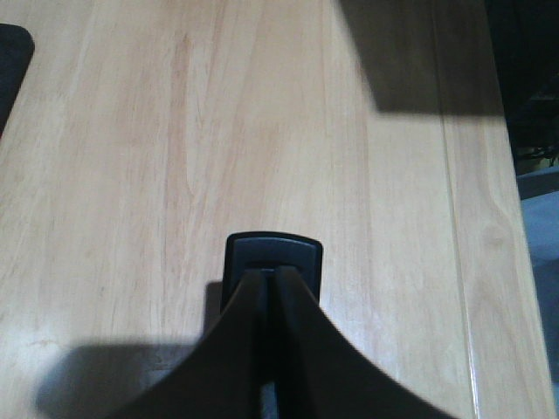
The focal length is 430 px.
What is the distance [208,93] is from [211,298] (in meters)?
0.125

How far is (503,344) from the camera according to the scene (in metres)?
0.213

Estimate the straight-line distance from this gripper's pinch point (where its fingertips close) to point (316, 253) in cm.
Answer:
2.2

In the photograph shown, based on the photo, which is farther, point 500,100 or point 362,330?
point 500,100

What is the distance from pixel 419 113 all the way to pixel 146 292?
188mm

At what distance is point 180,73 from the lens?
27.4cm

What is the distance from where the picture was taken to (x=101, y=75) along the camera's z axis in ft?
0.894

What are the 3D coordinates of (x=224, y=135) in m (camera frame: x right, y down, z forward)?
(-0.026, -0.035, 0.257)

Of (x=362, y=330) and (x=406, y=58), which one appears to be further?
(x=406, y=58)

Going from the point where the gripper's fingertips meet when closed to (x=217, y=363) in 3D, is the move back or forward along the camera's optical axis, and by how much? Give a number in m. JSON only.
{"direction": "back", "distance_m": 0.047}

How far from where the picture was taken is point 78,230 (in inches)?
9.17

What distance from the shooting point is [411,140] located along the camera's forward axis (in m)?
0.256

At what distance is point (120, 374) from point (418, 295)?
0.495ft

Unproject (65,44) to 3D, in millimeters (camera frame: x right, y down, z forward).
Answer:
(-131, -97, 281)

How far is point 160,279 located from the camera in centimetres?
22.3

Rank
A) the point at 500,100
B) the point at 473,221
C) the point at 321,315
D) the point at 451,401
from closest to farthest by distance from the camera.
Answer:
1. the point at 321,315
2. the point at 451,401
3. the point at 473,221
4. the point at 500,100

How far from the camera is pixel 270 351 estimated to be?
10.7cm

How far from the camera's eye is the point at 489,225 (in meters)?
0.237

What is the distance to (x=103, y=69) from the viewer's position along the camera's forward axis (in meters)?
0.274

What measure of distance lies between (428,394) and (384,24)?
0.742 ft

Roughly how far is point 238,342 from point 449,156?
0.691ft

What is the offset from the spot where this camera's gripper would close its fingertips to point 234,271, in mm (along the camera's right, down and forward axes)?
(-10, -7, 10)

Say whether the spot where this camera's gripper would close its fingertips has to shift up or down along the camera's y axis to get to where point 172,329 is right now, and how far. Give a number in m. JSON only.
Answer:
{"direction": "down", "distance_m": 0.037}

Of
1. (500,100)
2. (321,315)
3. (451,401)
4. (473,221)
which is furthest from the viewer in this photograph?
(500,100)

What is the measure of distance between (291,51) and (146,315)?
0.184 meters

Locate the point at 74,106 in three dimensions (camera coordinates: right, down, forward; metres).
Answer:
(-0.117, -0.053, 0.263)
